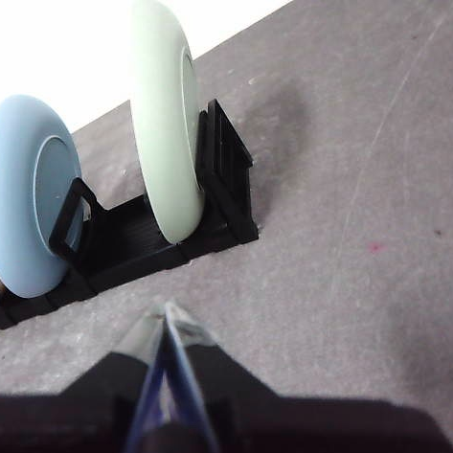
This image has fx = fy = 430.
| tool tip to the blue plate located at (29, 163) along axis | 24.7 centimeters |
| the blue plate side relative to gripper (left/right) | left |
